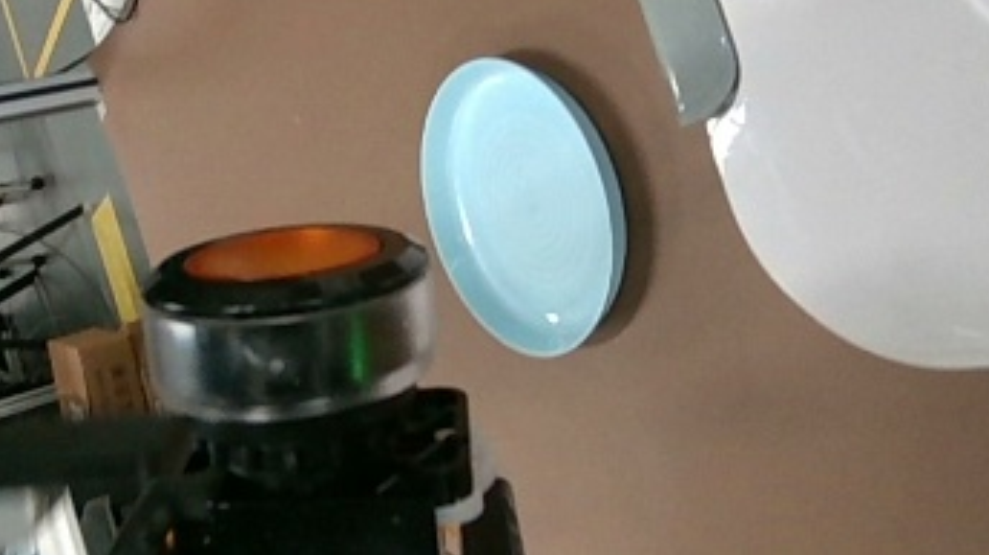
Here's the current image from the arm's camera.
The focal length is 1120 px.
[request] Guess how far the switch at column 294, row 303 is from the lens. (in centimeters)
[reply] That's 12.5 centimeters.
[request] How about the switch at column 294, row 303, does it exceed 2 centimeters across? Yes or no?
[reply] Yes.
